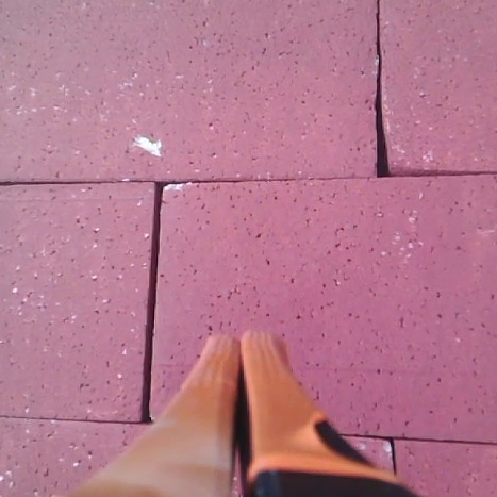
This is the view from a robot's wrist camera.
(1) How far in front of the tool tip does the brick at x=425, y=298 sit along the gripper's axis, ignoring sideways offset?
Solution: It's 11.1 cm.
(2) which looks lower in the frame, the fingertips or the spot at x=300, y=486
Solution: In the frame, the spot at x=300, y=486 appears lower than the fingertips.
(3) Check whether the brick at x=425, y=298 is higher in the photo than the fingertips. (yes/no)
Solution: Yes.
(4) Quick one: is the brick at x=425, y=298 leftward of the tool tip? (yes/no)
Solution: No
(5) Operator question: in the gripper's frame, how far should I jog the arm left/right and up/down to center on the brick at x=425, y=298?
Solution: Shift 8.4 cm right and 4.0 cm down.
